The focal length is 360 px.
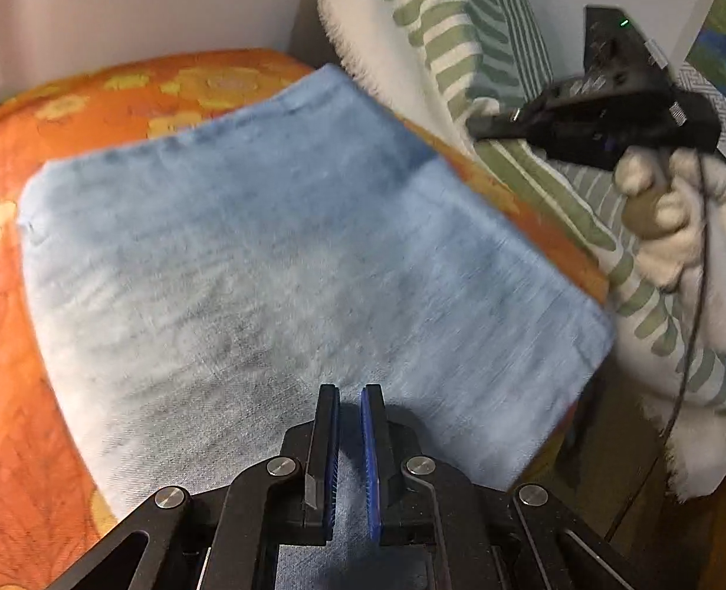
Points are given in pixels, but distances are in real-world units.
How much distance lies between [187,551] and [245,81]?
0.473 meters

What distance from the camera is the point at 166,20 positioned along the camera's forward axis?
1.163 feet

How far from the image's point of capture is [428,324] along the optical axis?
0.524ft

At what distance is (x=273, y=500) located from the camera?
0.220 ft

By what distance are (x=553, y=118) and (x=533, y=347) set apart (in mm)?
145

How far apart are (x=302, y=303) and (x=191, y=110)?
28.0 cm

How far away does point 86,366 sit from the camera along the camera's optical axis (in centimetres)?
10.3

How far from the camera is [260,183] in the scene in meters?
0.182

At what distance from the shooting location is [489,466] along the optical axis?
128mm

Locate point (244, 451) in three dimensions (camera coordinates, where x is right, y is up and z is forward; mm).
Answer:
(-39, -51, 107)

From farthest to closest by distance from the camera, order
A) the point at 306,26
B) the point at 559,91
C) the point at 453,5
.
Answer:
1. the point at 306,26
2. the point at 453,5
3. the point at 559,91

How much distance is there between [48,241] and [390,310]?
16.6cm

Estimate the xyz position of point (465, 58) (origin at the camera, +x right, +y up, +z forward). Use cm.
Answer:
(14.0, 31.7, 39.9)

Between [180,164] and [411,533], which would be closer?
[411,533]

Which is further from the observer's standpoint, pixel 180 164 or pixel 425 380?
pixel 180 164

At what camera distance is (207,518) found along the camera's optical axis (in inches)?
2.37

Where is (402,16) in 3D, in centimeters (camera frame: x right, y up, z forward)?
(6.3, 41.3, 42.2)

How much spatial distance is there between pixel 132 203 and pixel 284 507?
0.515 feet

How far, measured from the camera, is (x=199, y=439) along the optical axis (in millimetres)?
103

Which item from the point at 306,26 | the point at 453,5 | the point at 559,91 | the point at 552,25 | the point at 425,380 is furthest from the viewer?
the point at 552,25

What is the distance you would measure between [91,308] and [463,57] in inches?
19.57

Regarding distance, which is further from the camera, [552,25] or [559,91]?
[552,25]

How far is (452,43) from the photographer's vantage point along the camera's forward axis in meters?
0.399
